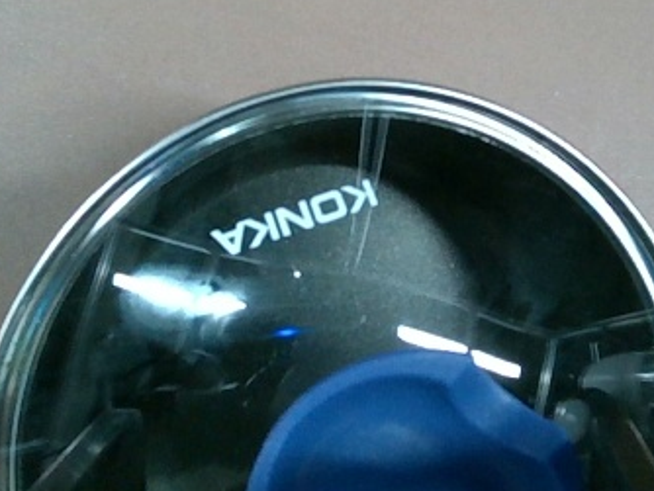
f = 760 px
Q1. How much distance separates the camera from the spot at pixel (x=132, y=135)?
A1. 25.6 centimetres, roughly.

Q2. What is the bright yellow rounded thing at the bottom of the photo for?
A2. The rounded thing at the bottom is blue, not yellow, and it may be a knob for lifting.

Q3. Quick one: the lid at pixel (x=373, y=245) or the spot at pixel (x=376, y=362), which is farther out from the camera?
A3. The lid at pixel (x=373, y=245) is the farther one.

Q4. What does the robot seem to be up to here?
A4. Possibly reaching for the round glass-topped cookware

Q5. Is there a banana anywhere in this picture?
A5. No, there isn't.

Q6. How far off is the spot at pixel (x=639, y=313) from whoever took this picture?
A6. Depth: 19.3 centimetres.

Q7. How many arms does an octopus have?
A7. Eight arms

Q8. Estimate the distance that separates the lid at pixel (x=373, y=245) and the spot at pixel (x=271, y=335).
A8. I'd say 3.7 centimetres.

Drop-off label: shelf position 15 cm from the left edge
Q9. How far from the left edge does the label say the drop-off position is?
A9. The label says the drop-off position is 15 cm from the left edge.

